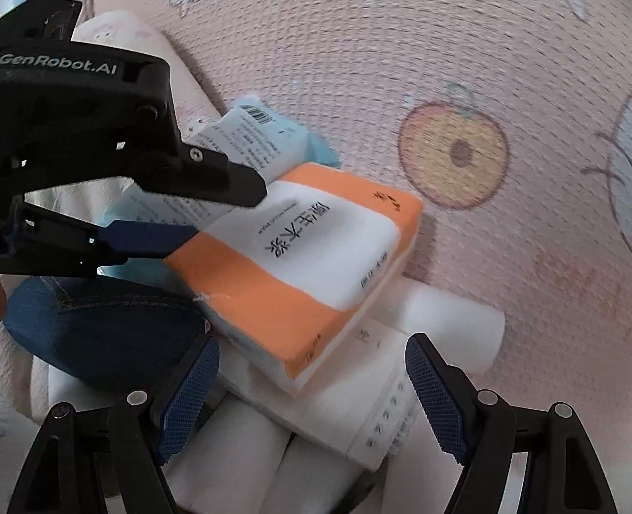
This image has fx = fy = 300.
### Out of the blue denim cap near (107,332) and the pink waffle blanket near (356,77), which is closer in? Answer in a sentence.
The blue denim cap is in front.

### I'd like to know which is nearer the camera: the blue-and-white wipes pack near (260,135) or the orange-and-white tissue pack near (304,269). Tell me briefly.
The orange-and-white tissue pack, by the look of it.

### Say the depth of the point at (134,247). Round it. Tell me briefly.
Around 13 cm.

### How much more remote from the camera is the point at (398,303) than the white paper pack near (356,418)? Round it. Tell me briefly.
4 cm behind.

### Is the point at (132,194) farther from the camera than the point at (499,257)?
nope

